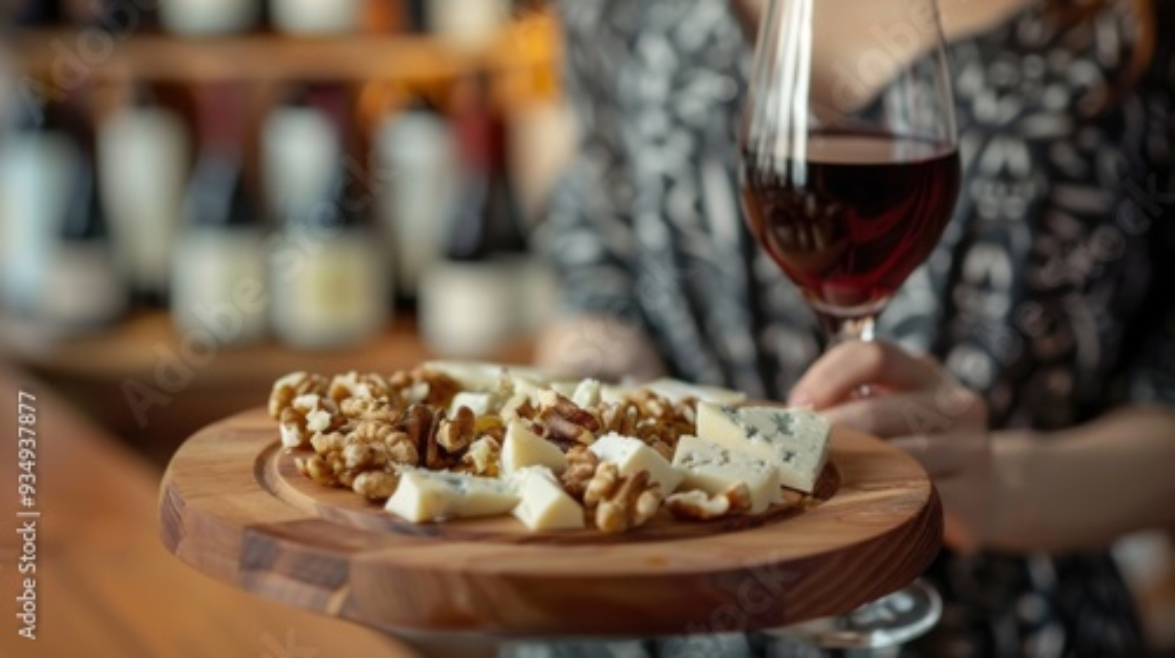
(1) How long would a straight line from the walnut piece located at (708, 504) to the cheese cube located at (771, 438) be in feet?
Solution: 0.2 ft
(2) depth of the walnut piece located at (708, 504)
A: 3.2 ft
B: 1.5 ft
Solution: A
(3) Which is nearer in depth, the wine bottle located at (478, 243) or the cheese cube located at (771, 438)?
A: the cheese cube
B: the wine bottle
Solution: A
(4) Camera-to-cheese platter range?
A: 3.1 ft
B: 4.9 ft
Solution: A
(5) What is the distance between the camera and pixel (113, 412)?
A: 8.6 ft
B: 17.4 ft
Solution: A
